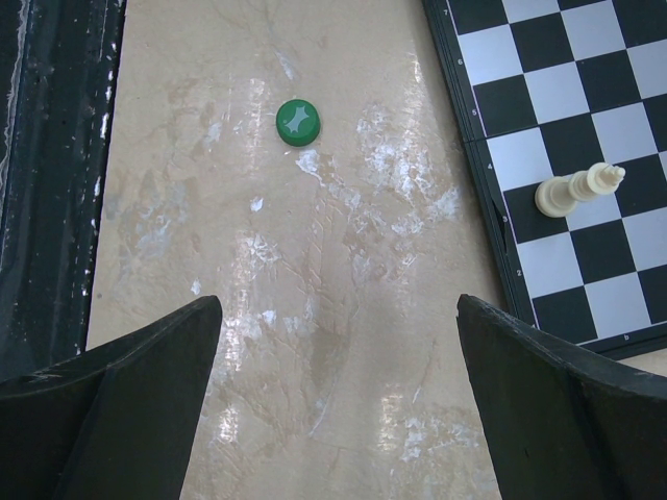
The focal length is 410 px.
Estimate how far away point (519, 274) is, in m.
0.259
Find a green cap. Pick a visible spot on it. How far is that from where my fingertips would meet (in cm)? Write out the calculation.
Where the fingertips would meet: at (337, 305), depth ≈ 14.9 cm
Green cap: at (297, 119), depth ≈ 27.4 cm
Forward = object depth - fingertip depth = 27.4 - 14.9 = 12.5 cm
Right of the fingertips ≈ -2.8 cm
Down from the fingertips ≈ -11.0 cm
Distance = √(forward² + right² + down²) = √(12.5² + (-2.8)² + (-11.0)²) = 16.9 cm
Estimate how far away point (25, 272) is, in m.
0.275
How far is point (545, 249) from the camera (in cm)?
26.0
